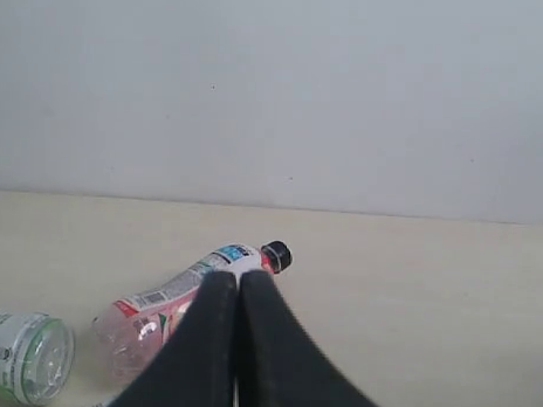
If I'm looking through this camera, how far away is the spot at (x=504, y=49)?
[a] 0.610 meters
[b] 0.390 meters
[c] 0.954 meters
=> a
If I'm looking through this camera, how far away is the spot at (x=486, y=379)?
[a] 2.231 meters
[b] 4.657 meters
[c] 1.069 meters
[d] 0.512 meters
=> d
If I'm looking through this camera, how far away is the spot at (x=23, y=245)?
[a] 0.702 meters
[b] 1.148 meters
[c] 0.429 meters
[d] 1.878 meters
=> a
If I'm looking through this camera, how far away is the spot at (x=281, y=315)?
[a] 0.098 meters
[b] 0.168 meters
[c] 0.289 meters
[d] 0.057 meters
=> a
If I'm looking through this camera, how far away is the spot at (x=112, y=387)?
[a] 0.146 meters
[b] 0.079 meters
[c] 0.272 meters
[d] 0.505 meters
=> d
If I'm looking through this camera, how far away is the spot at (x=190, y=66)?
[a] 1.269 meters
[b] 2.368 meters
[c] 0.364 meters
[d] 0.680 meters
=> d
